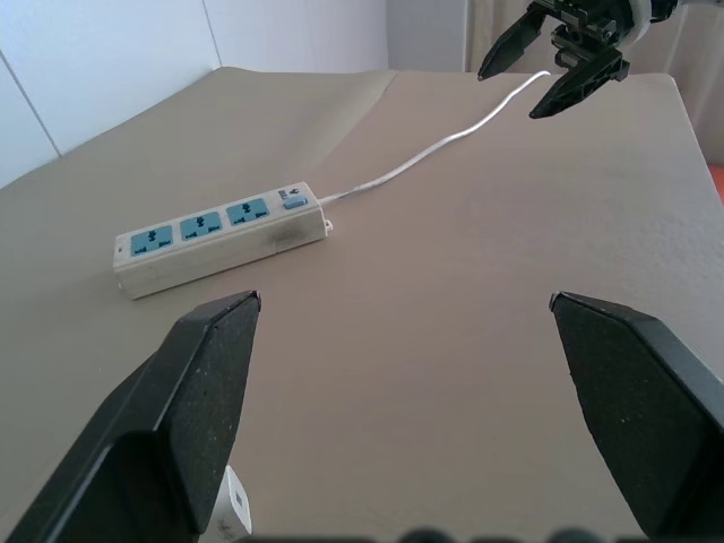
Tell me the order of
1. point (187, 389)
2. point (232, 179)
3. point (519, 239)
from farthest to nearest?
1. point (232, 179)
2. point (519, 239)
3. point (187, 389)

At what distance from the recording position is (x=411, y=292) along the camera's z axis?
1.113 feet

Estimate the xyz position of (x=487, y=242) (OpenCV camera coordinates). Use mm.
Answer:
(106, -27, 376)

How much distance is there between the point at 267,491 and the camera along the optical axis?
9.19 inches

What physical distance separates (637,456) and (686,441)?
0.012m

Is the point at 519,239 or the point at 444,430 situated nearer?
the point at 444,430

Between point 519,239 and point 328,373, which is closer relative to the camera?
point 328,373

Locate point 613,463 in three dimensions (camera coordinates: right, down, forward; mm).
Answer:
(46, 34, 80)

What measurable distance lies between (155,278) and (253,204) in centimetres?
10.4

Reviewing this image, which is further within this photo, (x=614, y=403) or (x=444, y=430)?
(x=444, y=430)

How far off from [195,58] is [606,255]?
2.536 ft

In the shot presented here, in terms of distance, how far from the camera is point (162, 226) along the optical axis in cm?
38.0

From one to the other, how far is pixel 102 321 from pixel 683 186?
1.730ft

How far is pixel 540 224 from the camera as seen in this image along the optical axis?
0.388m

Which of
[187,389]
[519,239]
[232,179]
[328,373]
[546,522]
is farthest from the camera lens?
[232,179]

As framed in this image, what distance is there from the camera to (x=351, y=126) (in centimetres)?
59.7

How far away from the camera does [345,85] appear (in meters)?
0.734

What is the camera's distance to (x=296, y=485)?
23.5cm

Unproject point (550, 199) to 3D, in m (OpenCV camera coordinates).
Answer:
(0.177, -0.070, 0.415)

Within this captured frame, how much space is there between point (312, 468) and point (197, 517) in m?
0.186

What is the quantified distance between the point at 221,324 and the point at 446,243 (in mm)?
318

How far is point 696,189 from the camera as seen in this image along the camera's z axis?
1.335 feet

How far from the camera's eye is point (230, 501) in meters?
0.201
